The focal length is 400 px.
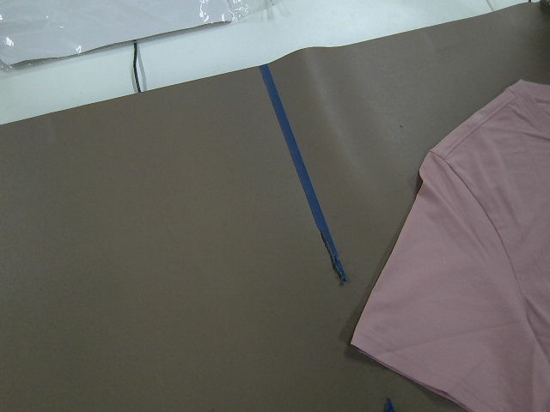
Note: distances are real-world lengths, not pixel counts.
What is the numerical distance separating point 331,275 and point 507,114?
0.901 feet

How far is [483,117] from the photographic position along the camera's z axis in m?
0.44

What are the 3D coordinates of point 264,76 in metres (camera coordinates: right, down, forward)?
(-0.012, -0.146, 0.442)

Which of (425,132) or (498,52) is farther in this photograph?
(498,52)

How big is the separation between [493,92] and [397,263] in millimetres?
238

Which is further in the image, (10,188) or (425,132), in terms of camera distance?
(425,132)

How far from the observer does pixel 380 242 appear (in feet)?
1.28

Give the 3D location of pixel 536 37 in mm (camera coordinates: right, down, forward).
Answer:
(317, -208, 482)

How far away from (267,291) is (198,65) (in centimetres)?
35.0

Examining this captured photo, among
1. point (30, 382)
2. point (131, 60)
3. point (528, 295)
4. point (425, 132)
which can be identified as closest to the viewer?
point (30, 382)

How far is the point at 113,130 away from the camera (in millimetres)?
411

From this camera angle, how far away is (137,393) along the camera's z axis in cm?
33.4

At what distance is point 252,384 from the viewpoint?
34.1 cm

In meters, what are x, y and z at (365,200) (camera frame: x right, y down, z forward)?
(0.091, -0.008, 0.402)

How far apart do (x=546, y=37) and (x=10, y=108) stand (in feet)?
2.23

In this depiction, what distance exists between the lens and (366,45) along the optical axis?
46.3cm

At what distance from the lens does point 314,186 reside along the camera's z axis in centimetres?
40.4

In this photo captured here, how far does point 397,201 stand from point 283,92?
169mm

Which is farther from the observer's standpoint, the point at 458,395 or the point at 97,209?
the point at 97,209

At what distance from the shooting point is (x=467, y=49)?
47.0 centimetres

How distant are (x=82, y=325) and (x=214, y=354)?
11.8cm

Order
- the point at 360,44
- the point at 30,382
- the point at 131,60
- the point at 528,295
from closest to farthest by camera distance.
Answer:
the point at 30,382
the point at 528,295
the point at 360,44
the point at 131,60

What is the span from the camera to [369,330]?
360 mm
